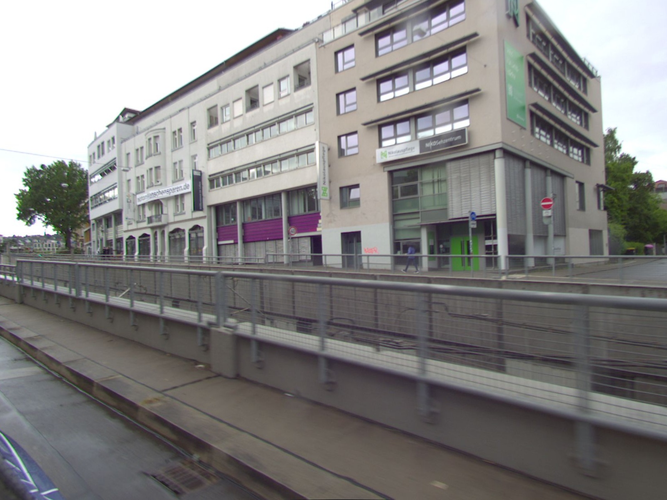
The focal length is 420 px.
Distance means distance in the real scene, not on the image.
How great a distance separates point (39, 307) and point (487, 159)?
69.4ft

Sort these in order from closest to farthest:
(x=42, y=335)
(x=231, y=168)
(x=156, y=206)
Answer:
(x=42, y=335) → (x=231, y=168) → (x=156, y=206)

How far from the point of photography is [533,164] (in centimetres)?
2652

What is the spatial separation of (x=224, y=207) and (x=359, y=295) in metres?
30.7

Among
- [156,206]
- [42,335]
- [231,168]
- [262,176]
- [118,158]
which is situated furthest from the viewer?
[118,158]

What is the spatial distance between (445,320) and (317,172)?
1994cm

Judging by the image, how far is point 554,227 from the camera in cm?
2824

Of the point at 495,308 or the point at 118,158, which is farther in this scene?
the point at 118,158

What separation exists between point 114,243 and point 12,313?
55.1 m

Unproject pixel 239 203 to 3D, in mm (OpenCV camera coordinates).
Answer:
(-8690, -4151, 38839)

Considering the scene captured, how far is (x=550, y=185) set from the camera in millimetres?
28179

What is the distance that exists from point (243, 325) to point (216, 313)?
213cm

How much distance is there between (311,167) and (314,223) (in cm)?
422

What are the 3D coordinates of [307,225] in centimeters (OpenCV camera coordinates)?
(-210, -193, 3330)

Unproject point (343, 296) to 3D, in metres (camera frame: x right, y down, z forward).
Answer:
(0.34, 1.55, 14.16)

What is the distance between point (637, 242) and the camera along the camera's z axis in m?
62.8

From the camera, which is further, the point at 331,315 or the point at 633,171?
the point at 633,171

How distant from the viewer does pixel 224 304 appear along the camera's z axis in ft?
63.1

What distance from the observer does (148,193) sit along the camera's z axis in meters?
48.8

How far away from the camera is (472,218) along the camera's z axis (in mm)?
24003

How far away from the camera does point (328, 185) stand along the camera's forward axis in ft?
99.4

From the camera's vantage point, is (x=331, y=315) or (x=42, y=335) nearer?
(x=42, y=335)

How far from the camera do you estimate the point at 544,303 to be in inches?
385
